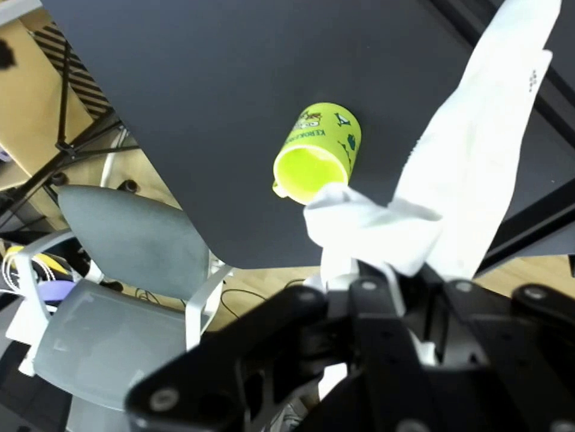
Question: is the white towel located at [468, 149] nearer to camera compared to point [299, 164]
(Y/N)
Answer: Y

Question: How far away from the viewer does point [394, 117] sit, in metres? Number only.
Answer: 0.530

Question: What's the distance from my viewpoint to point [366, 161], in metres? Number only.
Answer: 0.587

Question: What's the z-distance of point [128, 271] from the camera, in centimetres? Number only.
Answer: 164.3

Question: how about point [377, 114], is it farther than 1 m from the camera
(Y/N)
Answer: N

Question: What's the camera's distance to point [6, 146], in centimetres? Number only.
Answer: 125.8

